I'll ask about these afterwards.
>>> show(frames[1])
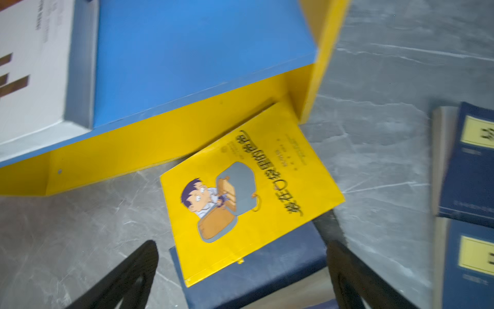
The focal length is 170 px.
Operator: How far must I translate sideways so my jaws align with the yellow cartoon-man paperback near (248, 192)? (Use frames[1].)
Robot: 0.5 in right
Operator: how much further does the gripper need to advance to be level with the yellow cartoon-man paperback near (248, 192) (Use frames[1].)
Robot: 4.6 in
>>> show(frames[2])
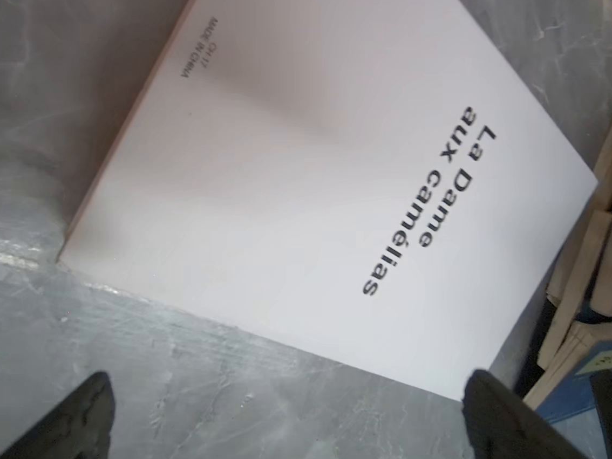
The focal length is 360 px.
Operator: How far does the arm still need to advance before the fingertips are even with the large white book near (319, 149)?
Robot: 3.5 in
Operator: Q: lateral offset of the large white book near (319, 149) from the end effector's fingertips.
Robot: 0.6 in right
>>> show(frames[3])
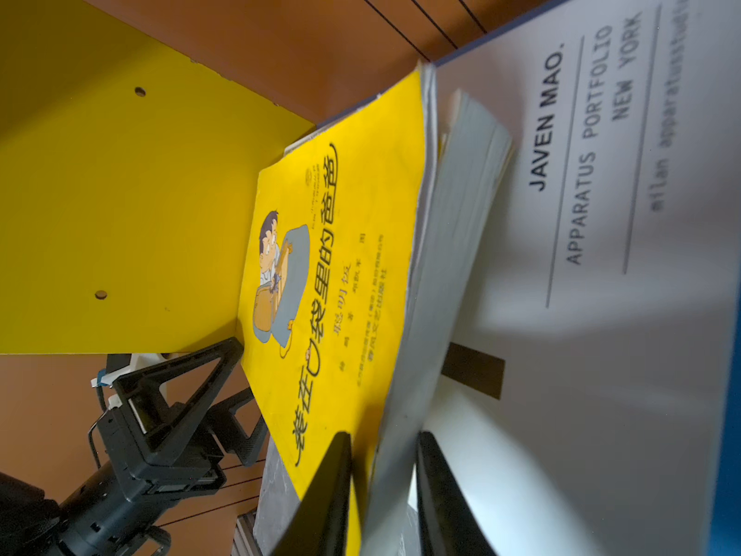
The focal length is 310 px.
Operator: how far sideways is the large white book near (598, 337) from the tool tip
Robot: 2.3 in right
